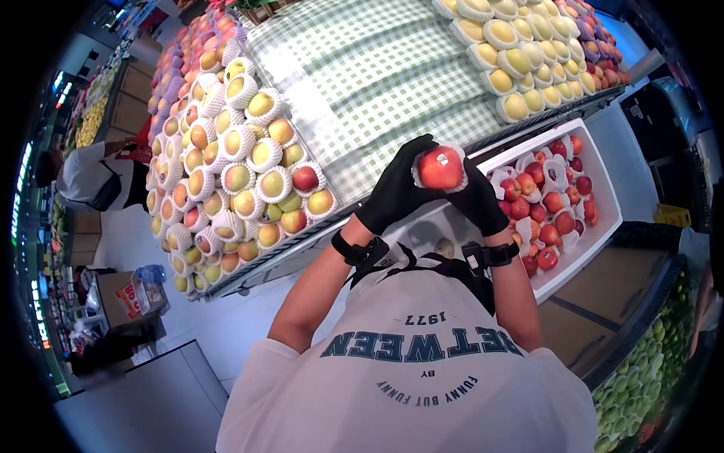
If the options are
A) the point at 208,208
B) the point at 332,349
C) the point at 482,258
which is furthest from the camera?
the point at 208,208

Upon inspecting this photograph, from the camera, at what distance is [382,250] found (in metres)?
0.428

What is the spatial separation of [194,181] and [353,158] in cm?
43.1

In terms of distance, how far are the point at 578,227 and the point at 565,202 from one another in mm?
123

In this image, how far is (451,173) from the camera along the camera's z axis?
13.32 inches

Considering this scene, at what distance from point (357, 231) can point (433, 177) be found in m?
0.145

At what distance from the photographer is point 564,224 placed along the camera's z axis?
59.5 cm

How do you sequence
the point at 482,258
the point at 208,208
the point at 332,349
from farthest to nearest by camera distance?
the point at 208,208 → the point at 482,258 → the point at 332,349

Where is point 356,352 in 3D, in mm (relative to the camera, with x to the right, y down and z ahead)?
(-7, 142, 241)

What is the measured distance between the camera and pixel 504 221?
0.358 metres

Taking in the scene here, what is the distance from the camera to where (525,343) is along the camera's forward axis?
0.294 meters

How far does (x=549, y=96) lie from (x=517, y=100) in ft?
0.549

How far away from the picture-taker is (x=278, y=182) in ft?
1.691

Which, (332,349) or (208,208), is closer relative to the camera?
(332,349)

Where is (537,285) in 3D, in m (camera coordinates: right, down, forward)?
(0.582, 0.190, 0.609)

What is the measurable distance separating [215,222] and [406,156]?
19.89 inches

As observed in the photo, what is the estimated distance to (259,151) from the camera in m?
0.495

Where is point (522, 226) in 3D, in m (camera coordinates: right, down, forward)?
(0.515, -0.008, 0.635)

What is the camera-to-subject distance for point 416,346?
9.75 inches

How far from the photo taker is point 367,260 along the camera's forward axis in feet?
1.383

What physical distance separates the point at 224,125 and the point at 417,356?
605 mm
